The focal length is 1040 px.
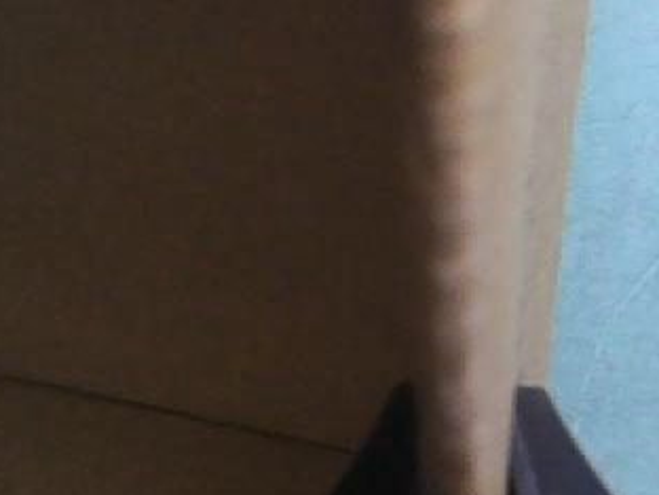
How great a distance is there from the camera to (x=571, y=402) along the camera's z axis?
0.257m

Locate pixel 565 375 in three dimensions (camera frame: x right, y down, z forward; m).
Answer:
(0.060, 0.033, 0.262)

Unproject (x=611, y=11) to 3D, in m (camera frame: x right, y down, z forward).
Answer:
(0.095, -0.080, 0.341)

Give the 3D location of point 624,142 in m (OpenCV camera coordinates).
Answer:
(0.089, -0.031, 0.306)

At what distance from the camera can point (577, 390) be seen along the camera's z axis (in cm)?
25.9

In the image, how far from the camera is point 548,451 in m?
0.100

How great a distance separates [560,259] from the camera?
0.279 meters

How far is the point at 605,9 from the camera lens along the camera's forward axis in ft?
1.122

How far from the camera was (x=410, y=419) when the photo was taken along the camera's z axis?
10.8 cm

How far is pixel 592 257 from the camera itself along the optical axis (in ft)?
0.928

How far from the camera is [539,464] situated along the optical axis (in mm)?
97

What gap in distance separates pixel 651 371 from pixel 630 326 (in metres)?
0.014

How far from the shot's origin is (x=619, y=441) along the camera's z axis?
0.820ft
